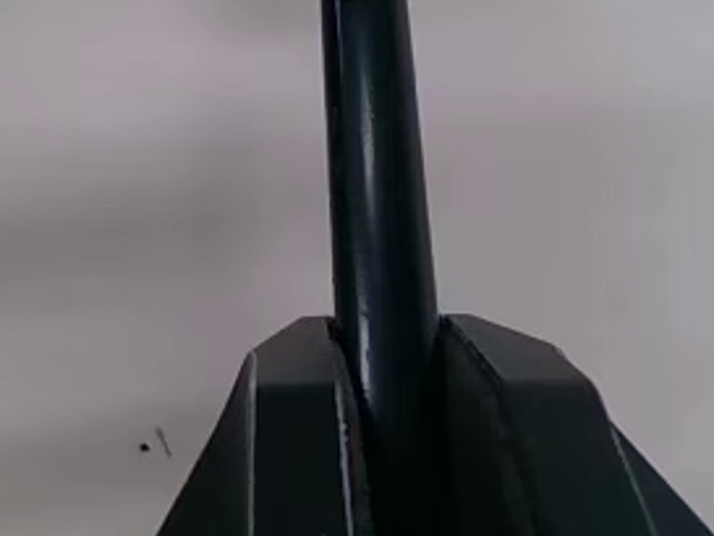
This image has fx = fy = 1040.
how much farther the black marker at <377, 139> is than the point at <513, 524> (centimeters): 3.2
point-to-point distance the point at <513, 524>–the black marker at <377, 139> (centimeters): 4.3
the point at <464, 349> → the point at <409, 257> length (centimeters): 1.3
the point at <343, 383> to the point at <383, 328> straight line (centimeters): 1.0
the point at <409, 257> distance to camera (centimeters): 9.4
